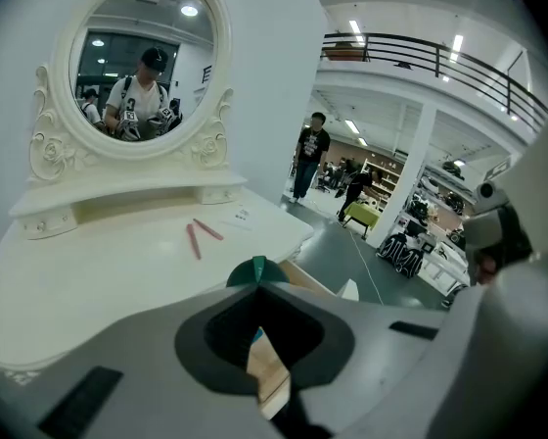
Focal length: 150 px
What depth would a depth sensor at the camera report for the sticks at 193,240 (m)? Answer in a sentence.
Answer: Measured from the camera, the sticks at 193,240 are 0.323 meters away.
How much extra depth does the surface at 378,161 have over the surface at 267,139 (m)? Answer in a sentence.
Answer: Relative to the camera, the surface at 378,161 is deeper than the surface at 267,139 by 3.780 meters.
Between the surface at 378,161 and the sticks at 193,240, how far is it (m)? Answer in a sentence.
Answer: Going straight from the sticks at 193,240 to the surface at 378,161 covers 6.051 meters.
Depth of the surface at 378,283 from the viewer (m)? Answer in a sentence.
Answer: In camera coordinates, the surface at 378,283 has a depth of 1.532 meters.
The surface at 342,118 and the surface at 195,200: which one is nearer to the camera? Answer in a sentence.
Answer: Of the surface at 342,118 and the surface at 195,200, the shallower in depth is the surface at 195,200.
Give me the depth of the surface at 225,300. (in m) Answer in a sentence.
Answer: The scene depth at the surface at 225,300 is 0.078 meters.
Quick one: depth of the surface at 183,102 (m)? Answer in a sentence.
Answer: The surface at 183,102 is at a depth of 0.349 meters.
